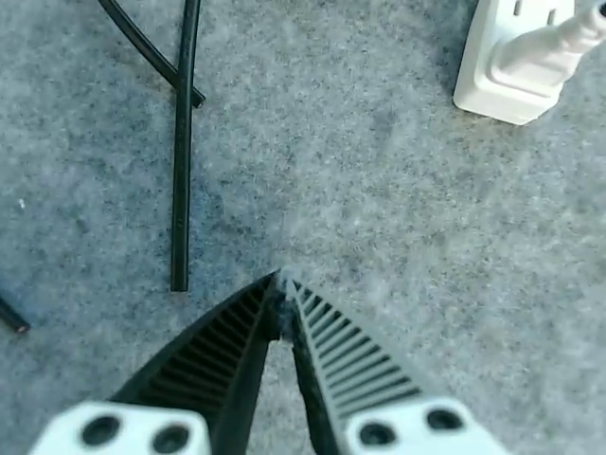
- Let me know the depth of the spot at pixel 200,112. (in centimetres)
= 22.1
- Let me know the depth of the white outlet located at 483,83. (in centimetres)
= 19.8
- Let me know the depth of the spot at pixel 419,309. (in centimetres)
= 20.6
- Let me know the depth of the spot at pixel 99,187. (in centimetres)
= 22.0
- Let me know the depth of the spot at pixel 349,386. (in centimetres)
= 8.7
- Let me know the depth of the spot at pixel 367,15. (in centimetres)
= 22.1
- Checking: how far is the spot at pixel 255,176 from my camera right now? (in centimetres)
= 21.3
